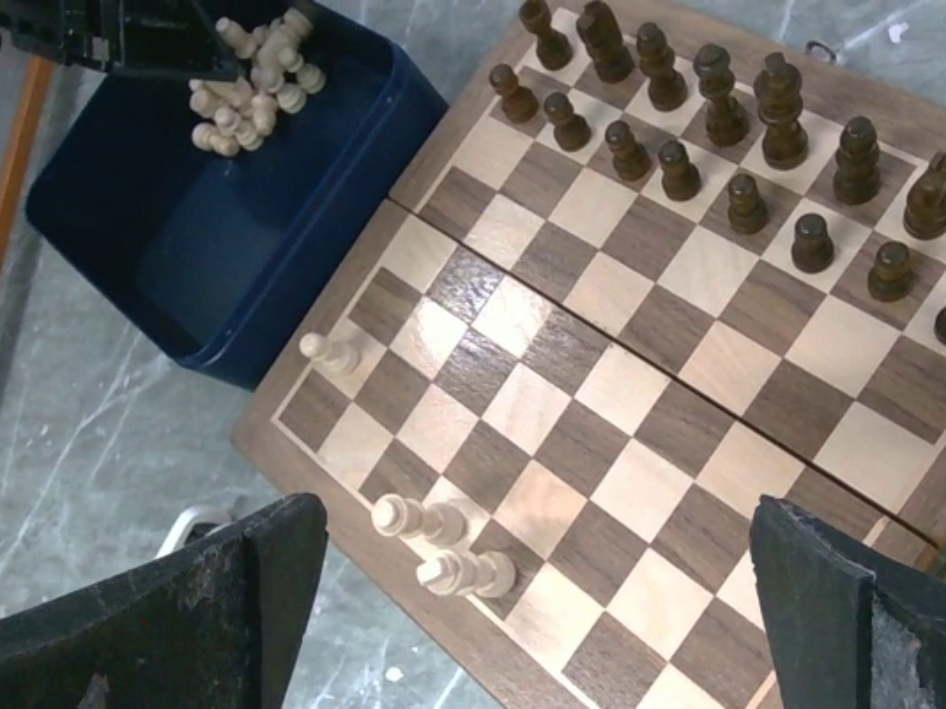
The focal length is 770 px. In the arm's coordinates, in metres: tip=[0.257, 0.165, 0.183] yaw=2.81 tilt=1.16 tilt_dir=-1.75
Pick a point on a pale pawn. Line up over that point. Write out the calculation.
Pale pawn: at (434, 522)
Where the gripper would land: (690, 571)
Gap right in the picture ≈ -0.100 m
Gap up in the picture ≈ 0.022 m
Picture right, in the arm's axes = (cos(yaw), sin(yaw)) = (cos(2.81), sin(2.81)) = (-0.946, 0.326)
Picture up, in the arm's axes = (-sin(yaw), cos(yaw)) = (-0.326, -0.946)
Move = gap right × picture right + gap up × picture up = -0.100 × (-0.946, 0.326) + 0.022 × (-0.326, -0.946) = (0.087, -0.053) m
Goal = tip + move = (0.257, 0.165) + (0.087, -0.053) = (0.344, 0.112) m
Distance to move = √(0.087² + (-0.053)²) = 0.102 m
Lined up to begin with (within 0.02 m)? 0.102 ≥ 0.02, so no
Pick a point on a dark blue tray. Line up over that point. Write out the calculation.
Dark blue tray: at (211, 237)
Where the gripper would land: (690, 571)
Gap right in the picture ≈ -0.276 m
Gap up in the picture ≈ 0.200 m
Picture right, in the arm's axes = (cos(yaw), sin(yaw)) = (cos(2.81), sin(2.81)) = (-0.946, 0.326)
Picture up, in the arm's axes = (-sin(yaw), cos(yaw)) = (-0.326, -0.946)
Move = gap right × picture right + gap up × picture up = -0.276 × (-0.946, 0.326) + 0.200 × (-0.326, -0.946) = (0.196, -0.279) m
Goal = tip + move = (0.257, 0.165) + (0.196, -0.279) = (0.453, -0.114) m
Distance to move = √(0.196² + (-0.279)²) = 0.341 m
Lined up to begin with (within 0.02 m)? 0.341 ≥ 0.02, so no
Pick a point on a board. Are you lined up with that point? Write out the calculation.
Board: at (497, 414)
Where the gripper would land: (690, 571)
Gap right in the picture ≈ -0.079 m
Gap up in the picture ≈ 0.068 m
Picture right, in the arm's axes = (cos(yaw), sin(yaw)) = (cos(2.81), sin(2.81)) = (-0.946, 0.326)
Picture up, in the arm's axes = (-sin(yaw), cos(yaw)) = (-0.326, -0.946)
Move = gap right × picture right + gap up × picture up = -0.079 × (-0.946, 0.326) + 0.068 × (-0.326, -0.946) = (0.053, -0.090) m
Goal = tip + move = (0.257, 0.165) + (0.053, -0.090) = (0.310, 0.075) m
Distance to move = √(0.053² + (-0.090)²) = 0.104 m
Lined up (within 0.02 m)? 0.104 ≥ 0.02, so no
